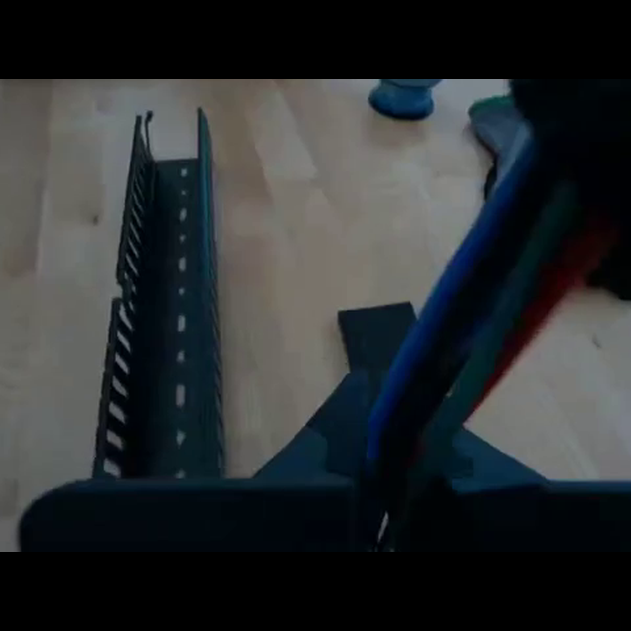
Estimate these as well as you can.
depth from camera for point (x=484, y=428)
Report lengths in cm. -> ~25.5cm.
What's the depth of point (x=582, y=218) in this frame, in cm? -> ~4.2cm.
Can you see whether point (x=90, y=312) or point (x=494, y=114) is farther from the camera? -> Point (x=494, y=114).
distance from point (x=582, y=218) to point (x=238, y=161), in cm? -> ~36.3cm.
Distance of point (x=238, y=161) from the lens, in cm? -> ~37.0cm.
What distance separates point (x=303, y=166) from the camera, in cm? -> ~37.4cm.
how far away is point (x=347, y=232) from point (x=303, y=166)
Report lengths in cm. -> ~8.3cm.
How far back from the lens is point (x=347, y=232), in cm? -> ~33.8cm.
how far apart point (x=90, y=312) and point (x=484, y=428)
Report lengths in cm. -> ~26.2cm.
